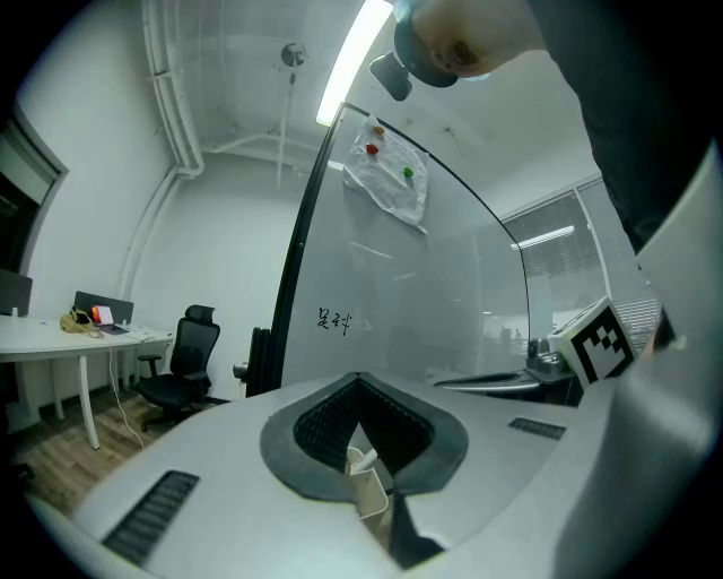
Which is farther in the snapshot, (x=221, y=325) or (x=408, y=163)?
(x=221, y=325)

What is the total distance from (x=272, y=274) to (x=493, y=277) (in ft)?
6.918

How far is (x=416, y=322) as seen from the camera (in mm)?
296

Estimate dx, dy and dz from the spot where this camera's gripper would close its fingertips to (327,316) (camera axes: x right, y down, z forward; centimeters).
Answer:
(-5.2, -1.8, 11.3)

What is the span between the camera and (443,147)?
1882 millimetres

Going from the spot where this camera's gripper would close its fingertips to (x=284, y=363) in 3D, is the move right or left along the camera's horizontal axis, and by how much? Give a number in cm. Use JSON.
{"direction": "left", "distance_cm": 10.0}

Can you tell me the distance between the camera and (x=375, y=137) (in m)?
0.334

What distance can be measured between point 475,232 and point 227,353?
7.766 feet

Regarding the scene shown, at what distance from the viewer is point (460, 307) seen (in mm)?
374

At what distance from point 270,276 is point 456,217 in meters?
2.030

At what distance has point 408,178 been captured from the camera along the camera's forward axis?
35.5 cm

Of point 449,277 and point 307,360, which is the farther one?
point 449,277

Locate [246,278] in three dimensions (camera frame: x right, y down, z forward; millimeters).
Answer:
(-1337, -128, 1799)

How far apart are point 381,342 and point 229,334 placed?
208.8cm

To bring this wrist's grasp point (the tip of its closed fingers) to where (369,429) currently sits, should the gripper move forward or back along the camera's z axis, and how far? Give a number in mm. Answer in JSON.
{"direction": "back", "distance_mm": 24}

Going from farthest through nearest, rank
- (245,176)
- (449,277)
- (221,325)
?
(245,176), (221,325), (449,277)

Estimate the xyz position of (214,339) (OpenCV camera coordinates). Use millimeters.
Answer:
(-1316, 454, 1230)

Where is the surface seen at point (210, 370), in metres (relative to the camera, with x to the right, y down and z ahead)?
(-1.697, 0.919, 1.462)

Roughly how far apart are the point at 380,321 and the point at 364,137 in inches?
15.93

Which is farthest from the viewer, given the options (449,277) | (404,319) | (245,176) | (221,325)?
(245,176)

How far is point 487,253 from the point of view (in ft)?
1.676

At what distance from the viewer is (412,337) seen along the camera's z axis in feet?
0.944

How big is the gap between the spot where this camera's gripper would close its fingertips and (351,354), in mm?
128

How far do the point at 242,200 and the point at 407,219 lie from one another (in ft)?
8.138

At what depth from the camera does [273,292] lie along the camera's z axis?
192.8 centimetres

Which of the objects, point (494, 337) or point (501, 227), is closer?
point (494, 337)

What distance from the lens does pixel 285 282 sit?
0.203m
